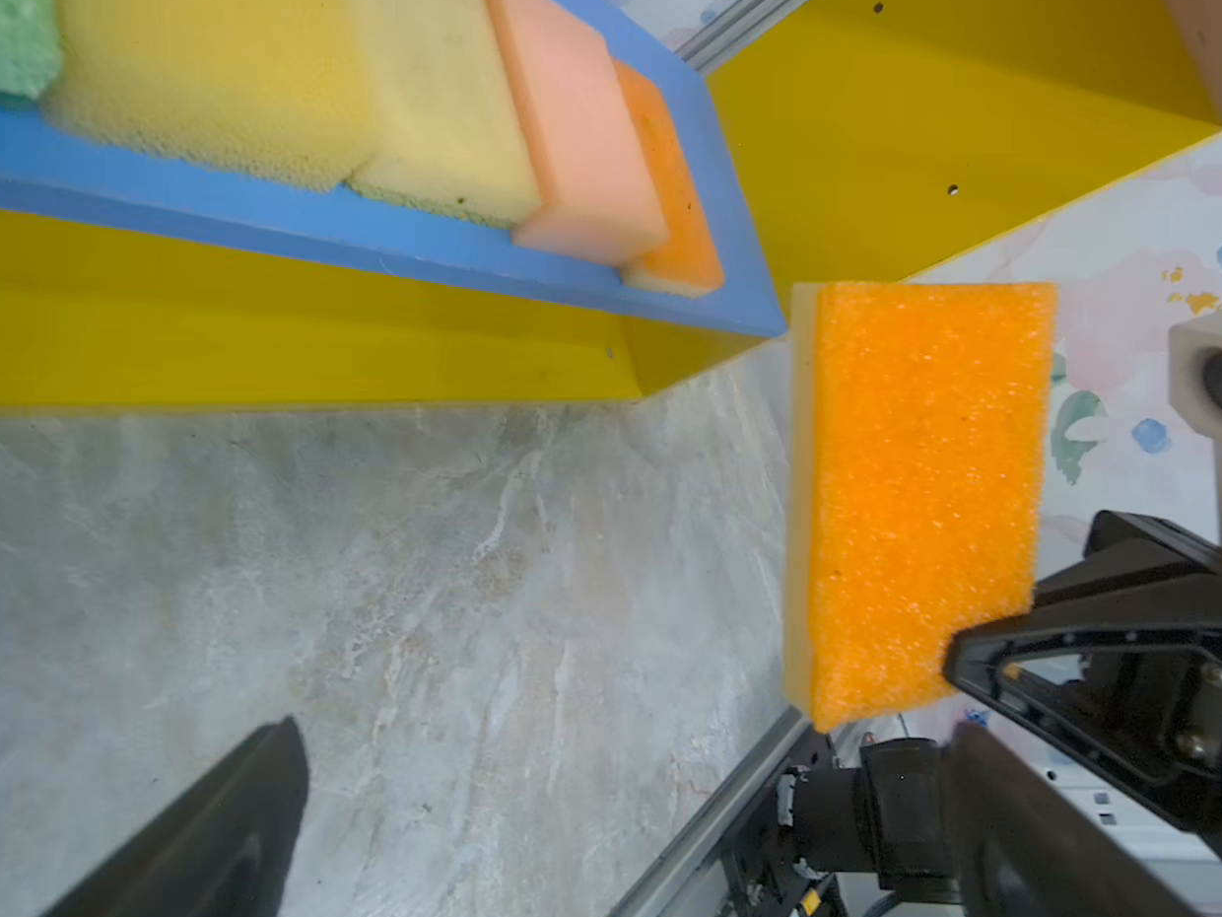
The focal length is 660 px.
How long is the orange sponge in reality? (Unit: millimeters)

114 millimetres

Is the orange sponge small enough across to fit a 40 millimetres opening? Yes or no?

no

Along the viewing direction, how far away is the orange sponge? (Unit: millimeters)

182 millimetres

